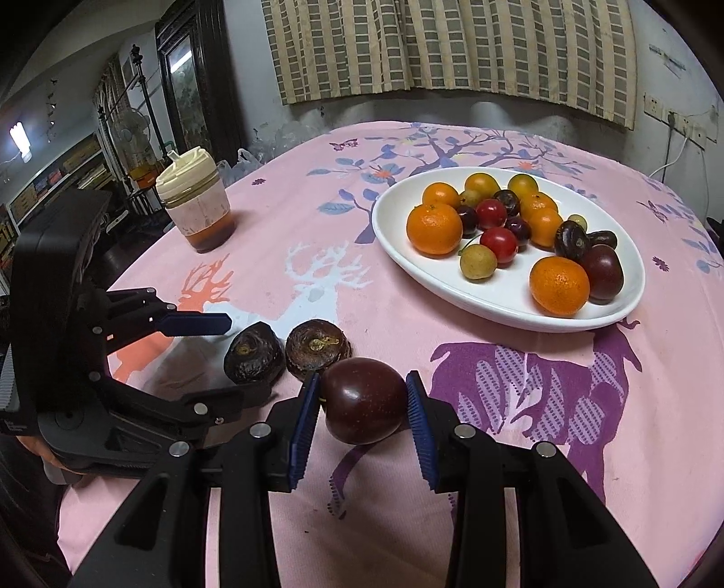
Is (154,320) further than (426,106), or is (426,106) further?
(426,106)

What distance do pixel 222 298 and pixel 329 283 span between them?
0.104m

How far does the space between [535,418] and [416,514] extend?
82 millimetres

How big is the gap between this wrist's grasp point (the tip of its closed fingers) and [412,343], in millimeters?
56

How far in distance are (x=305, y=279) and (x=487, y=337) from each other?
15.2 centimetres

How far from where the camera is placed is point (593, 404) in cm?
11.8

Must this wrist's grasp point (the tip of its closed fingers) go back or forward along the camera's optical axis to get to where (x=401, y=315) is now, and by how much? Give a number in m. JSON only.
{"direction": "forward", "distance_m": 0.061}

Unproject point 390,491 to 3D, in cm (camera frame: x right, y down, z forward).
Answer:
(1.3, 9.1, 11.7)

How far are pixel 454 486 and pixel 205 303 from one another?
9.89 inches

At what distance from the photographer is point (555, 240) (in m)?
0.182

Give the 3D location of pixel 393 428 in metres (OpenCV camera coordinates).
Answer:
(0.012, 0.050, 0.107)

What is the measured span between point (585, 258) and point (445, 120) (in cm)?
97.9

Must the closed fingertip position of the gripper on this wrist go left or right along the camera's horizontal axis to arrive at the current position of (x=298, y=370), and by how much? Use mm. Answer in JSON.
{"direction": "left", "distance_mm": 39}

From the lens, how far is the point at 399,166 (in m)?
0.381

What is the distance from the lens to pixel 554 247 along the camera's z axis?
7.30 inches

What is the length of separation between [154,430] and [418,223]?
0.214 metres

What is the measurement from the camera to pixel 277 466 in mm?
65

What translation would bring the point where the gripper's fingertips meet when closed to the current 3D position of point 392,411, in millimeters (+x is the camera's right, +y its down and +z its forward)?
(10, 4, -25)

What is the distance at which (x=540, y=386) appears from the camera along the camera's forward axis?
0.450 ft

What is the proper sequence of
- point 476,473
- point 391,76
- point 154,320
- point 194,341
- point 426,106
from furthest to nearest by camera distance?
point 426,106 → point 391,76 → point 194,341 → point 154,320 → point 476,473

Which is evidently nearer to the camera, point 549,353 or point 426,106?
point 549,353

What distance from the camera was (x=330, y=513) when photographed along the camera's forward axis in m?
0.111

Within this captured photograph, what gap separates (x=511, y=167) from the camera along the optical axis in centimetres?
34.1

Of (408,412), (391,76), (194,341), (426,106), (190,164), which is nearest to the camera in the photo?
(408,412)

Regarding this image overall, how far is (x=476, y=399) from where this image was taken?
142mm

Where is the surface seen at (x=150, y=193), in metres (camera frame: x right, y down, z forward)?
(-2.268, -1.220, 2.125)
